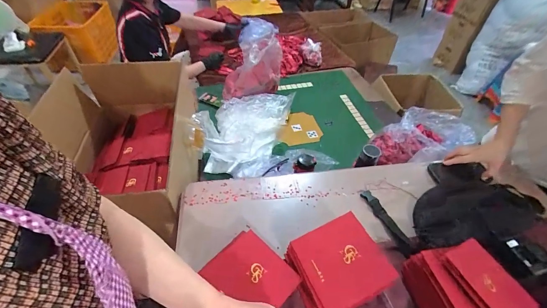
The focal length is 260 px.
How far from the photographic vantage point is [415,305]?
1.615 ft

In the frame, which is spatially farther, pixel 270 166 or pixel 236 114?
pixel 236 114

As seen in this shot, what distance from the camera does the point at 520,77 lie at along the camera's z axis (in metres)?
0.67

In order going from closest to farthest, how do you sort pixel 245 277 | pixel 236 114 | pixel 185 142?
pixel 245 277 < pixel 185 142 < pixel 236 114

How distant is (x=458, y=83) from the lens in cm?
235.9

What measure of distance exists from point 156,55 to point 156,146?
692 millimetres

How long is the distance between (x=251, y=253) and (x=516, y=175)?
2.690ft

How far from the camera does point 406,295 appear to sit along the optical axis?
1.701ft

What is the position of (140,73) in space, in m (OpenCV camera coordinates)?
(-0.509, -0.307, 1.004)

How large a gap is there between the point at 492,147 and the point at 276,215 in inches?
23.26

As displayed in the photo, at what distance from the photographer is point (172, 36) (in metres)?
2.35

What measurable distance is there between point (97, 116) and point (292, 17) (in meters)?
1.71

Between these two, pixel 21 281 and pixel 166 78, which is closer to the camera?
pixel 21 281

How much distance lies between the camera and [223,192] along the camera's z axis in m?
0.67

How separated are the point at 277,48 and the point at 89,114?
864mm

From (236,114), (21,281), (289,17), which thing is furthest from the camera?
(289,17)

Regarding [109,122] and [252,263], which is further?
[109,122]

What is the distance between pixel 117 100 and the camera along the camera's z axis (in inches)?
41.62

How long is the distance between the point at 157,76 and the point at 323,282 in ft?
3.01

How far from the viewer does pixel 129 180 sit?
0.89 meters

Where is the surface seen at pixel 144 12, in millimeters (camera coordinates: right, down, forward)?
(-664, -724, 1342)

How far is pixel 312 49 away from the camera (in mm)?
1612

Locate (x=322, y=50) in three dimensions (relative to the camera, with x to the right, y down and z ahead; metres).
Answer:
(0.303, -0.641, 1.616)
